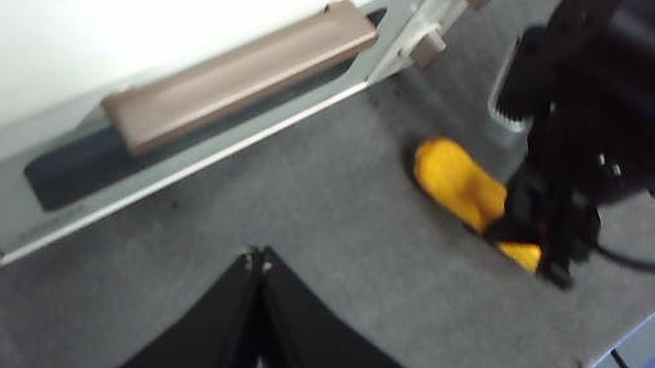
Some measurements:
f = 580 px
(1) is the handle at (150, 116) on the gripper's right side
Solution: No
(2) How far is the handle beyond where the jaws currently end, along the gripper axis?
Solution: About 14 cm along the axis.
